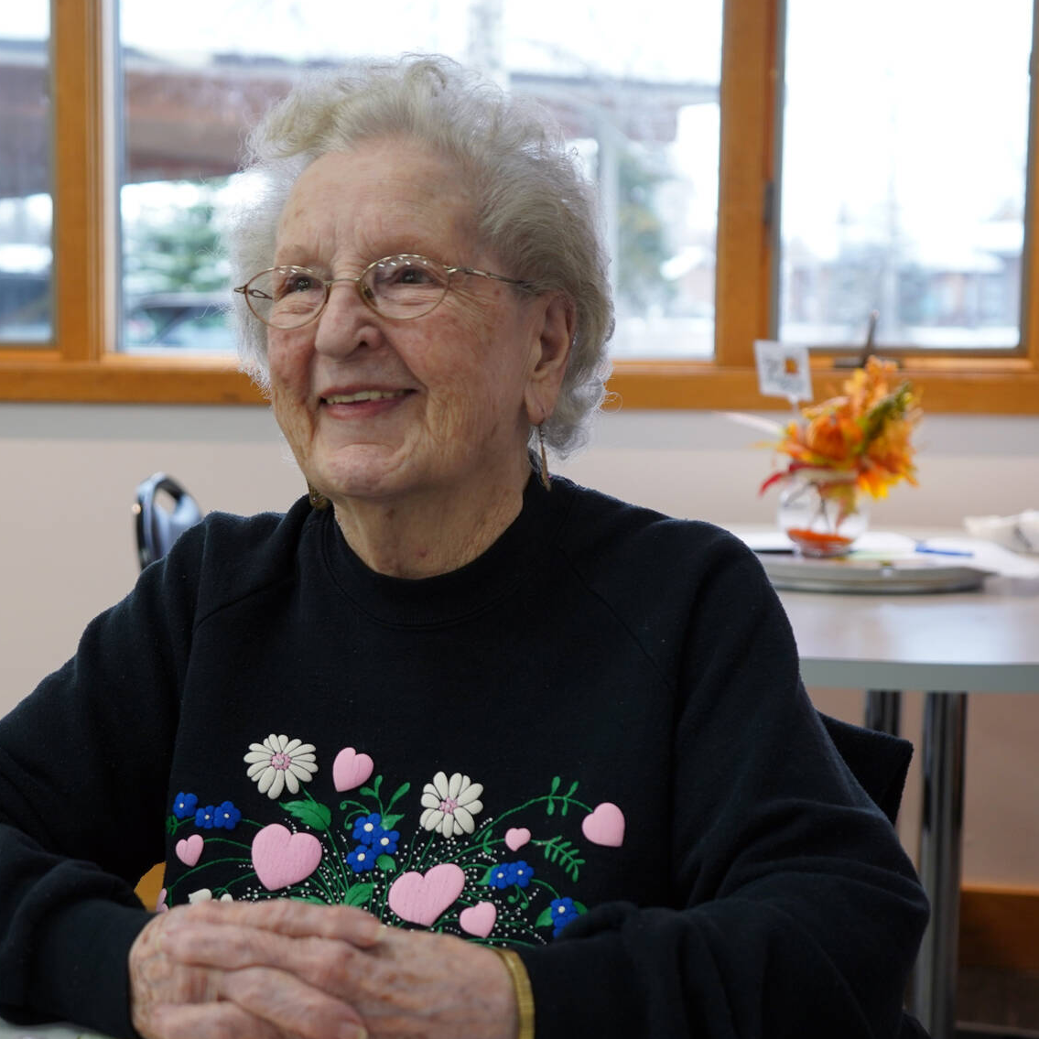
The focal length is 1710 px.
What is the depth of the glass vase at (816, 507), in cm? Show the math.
Edges: (820, 469), (820, 557)
Real size ≈ 13.0 cm
Size in the image = 557 - 469 = 88 px
Depth = focal length × real size / size in the image = 1710 × 13.0 / 88 = 252.6 cm
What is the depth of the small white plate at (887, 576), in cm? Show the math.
Edges: (764, 569), (991, 575)
Real size ≈ 30.8 cm
Size in the image = √((991 - 764)² + (575 - 569)²) = 227 px
Depth = focal length × real size / size in the image = 1710 × 30.8 / 227 = 232.0 cm
